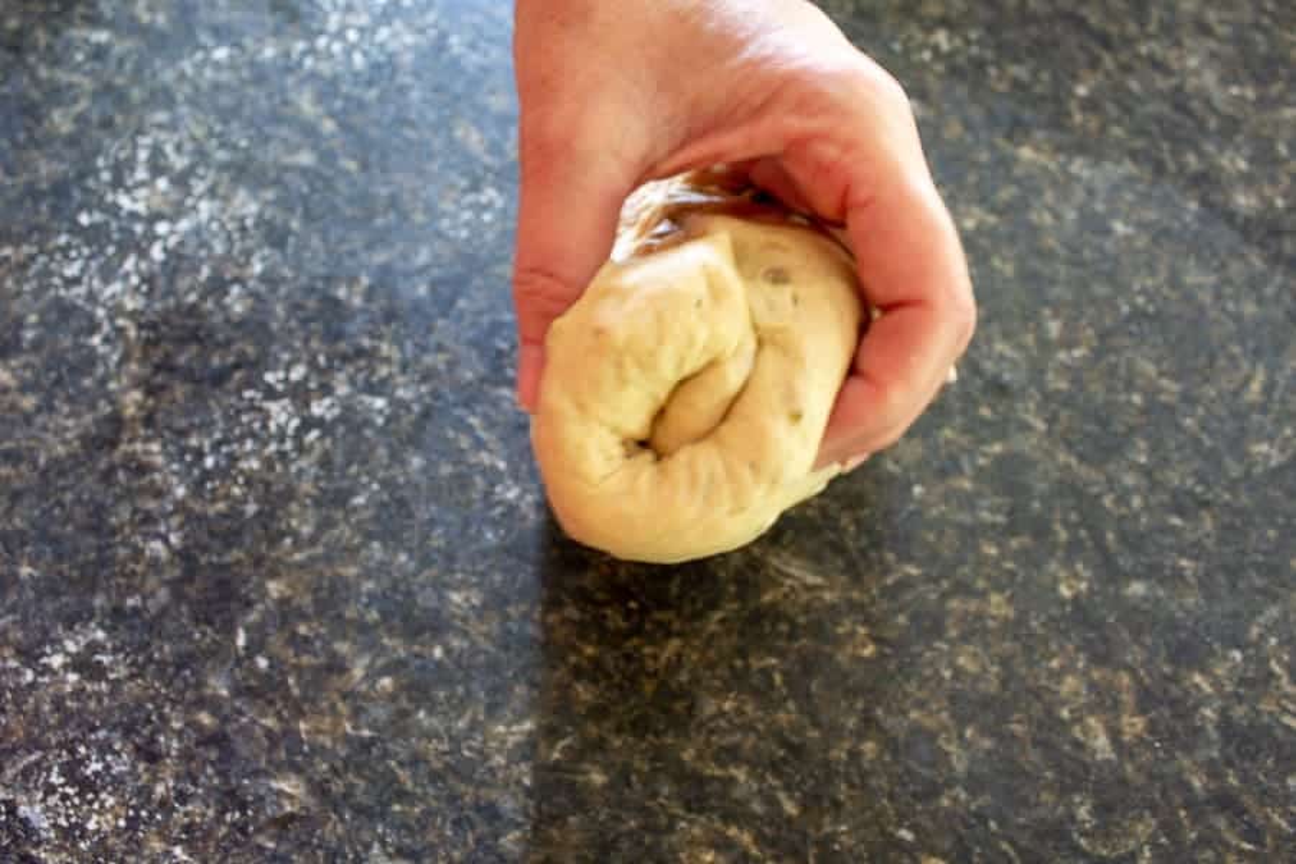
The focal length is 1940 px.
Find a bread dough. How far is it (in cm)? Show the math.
Pixel: (696, 375)
Endpoints: (618, 556), (771, 205)
Span in pixels = sqrt((771 - 618)^2 + (556 - 205)^2) = 383 px
Actual span ≈ 8.5 cm
Depth = focal length * actual span / span in pixels = 1940 * 8.5 / 383 = 43.1 cm
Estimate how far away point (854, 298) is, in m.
0.44
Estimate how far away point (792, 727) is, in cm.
46.8
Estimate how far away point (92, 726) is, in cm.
46.1
